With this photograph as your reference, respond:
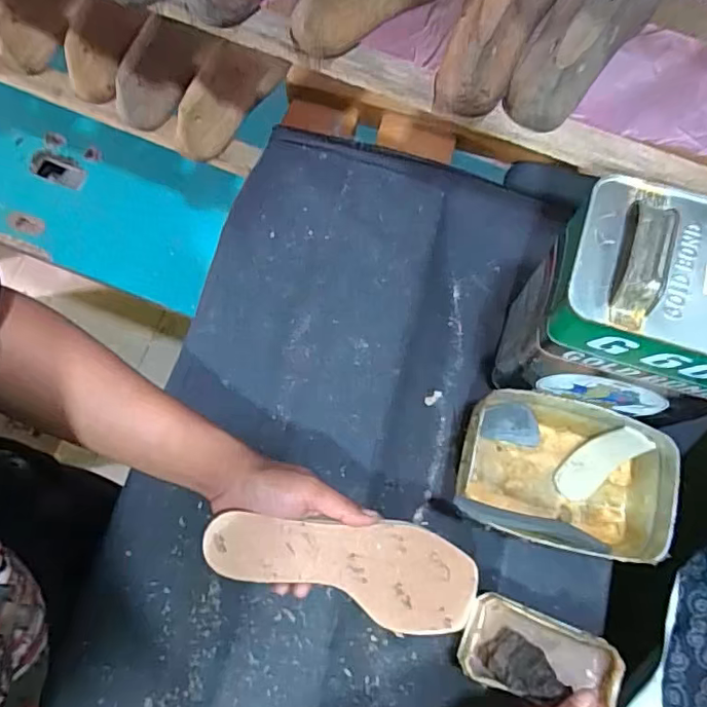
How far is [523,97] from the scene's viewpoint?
431 millimetres

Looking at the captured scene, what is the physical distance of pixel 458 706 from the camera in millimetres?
521

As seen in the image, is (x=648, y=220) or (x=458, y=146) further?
(x=458, y=146)

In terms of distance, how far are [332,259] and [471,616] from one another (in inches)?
14.59

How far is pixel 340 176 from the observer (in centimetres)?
63.2

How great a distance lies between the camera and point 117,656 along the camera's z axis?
0.50 m

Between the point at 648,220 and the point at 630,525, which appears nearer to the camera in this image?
the point at 648,220

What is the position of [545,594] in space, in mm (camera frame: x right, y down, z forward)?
(178, 224, 533)

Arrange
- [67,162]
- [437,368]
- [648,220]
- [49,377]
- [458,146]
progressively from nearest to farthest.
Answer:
[648,220] < [49,377] < [437,368] < [458,146] < [67,162]

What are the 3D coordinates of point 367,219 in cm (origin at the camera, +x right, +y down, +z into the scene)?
(1.5, -14.5, 62.2)

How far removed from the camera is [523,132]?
0.46 m

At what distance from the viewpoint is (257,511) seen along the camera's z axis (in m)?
0.46

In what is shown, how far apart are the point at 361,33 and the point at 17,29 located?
0.44 metres

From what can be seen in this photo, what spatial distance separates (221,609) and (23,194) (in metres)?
0.76

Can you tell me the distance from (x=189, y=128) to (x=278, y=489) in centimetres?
41.2

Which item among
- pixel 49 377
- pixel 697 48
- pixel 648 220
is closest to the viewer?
pixel 648 220

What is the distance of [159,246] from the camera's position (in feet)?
2.97

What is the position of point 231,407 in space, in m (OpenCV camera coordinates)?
(-0.121, 0.054, 0.570)

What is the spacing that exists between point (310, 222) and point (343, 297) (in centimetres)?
9.2

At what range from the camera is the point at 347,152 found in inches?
25.31

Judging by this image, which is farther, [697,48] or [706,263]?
[697,48]

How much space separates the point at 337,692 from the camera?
51.5 cm

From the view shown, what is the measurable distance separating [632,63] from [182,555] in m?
0.95
